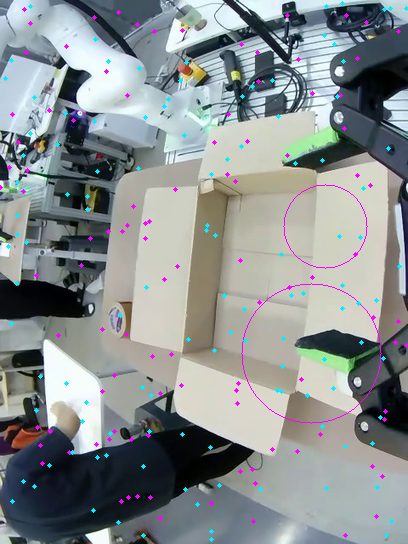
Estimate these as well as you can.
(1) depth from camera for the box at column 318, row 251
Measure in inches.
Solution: 17.2
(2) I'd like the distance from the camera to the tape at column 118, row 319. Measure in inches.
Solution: 33.7
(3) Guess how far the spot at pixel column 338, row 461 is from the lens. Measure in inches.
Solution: 49.0
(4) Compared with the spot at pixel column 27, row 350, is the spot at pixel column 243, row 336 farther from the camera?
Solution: No
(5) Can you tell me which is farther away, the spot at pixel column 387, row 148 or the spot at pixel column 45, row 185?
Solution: spot at pixel column 45, row 185
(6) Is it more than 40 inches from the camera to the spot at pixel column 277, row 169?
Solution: No
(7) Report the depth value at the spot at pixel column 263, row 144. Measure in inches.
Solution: 20.0
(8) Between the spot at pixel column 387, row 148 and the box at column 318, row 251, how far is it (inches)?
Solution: 15.0
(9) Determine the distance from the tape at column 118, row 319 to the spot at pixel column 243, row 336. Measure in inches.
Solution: 15.8
